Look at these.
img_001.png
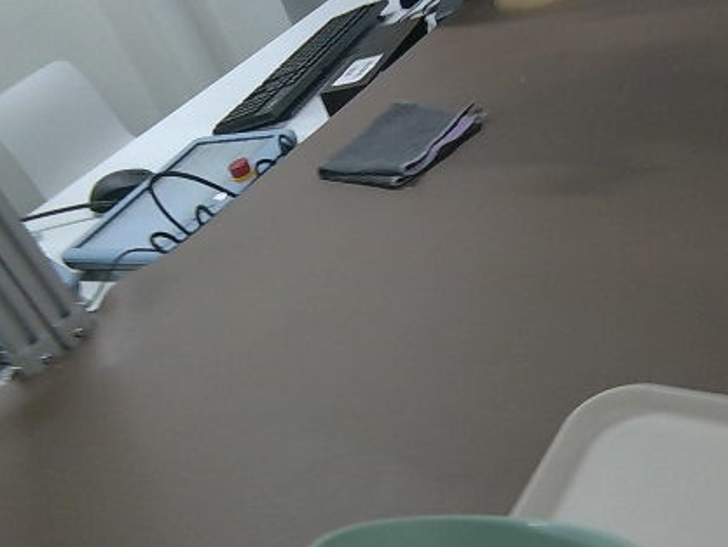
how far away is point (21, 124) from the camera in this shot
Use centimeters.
222.4 cm
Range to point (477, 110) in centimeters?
77.4 cm
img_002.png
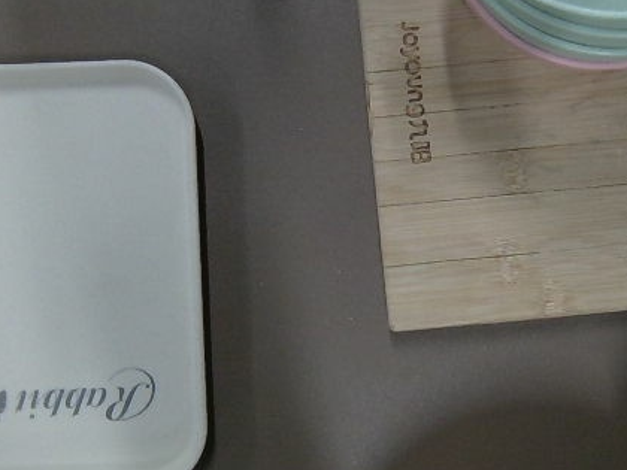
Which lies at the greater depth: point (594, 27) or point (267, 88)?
point (267, 88)
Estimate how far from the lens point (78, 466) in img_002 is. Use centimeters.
37.8 cm
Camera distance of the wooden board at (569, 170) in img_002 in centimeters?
33.8 cm
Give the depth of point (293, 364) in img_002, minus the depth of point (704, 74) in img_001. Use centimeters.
-29.4 cm
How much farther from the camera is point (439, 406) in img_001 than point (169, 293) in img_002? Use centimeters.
8.9 cm
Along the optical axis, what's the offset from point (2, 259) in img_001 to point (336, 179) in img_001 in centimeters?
11.9 cm
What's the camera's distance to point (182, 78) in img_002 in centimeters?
37.1 cm
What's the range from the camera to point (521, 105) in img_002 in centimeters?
33.9 cm
